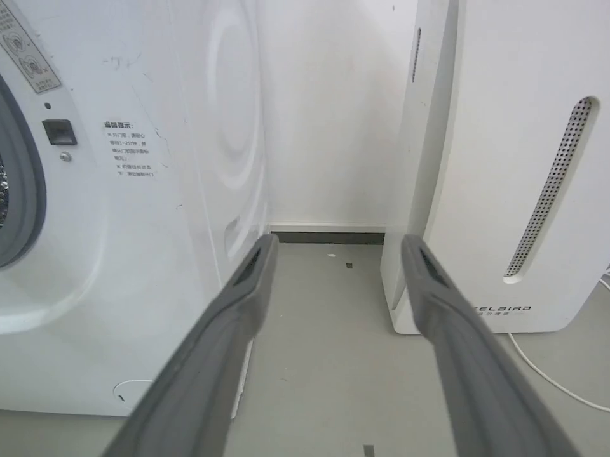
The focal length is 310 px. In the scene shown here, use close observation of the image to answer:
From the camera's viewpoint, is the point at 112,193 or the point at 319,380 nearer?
the point at 112,193

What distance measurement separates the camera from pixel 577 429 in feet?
1.595

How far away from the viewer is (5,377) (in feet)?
1.542

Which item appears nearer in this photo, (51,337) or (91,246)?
(91,246)

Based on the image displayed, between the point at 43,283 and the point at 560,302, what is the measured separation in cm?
84.1

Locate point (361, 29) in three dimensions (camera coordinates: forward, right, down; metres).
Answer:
(0.655, 0.122, -0.428)

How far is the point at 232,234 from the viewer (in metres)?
0.483

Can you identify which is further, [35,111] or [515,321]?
[515,321]

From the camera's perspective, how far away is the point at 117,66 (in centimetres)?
23.4

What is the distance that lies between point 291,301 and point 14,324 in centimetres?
49.0

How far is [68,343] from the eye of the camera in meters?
0.414

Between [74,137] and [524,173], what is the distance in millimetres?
531

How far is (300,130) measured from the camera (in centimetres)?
78.1

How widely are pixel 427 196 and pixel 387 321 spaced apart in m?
0.338

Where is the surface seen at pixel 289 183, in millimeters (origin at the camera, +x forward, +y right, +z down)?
(864, -41, -123)

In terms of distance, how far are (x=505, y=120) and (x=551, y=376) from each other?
529 millimetres

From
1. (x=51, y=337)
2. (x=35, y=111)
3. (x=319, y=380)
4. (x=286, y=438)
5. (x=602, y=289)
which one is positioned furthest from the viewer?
(x=602, y=289)

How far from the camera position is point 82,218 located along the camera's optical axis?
0.332 metres

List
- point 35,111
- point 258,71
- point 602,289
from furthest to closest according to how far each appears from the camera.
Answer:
point 602,289
point 258,71
point 35,111

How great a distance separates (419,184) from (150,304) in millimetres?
411

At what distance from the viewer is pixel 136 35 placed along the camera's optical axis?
0.223 metres

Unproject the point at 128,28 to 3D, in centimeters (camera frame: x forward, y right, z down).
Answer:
(22.1, -12.2, -13.8)

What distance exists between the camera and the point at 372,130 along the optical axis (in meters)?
0.764
